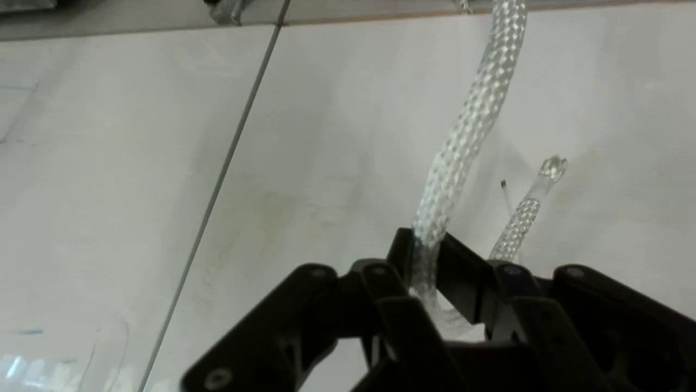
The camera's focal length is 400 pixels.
Depth estimate for the spot at (19, 157), please. Use mm. Leave out the unit.
471

Can you tell how far the spot at (458, 60) is from the camera? Use mm. Leave out the unit.
401

Do you think the spot at (365, 53) or the spot at (97, 330) is closer to the camera?
spot at (97, 330)

Could you figure out which of the spot at (514, 116) and the spot at (634, 272) is farther away?
spot at (514, 116)

Tell me how far into the scene the spot at (415, 77) sits, measured from the camera. Use mm. Leave out the unit.
401

I'd like to know the distance between the spot at (365, 53) and the spot at (458, 60). Use mm. Leave out the unit.
99

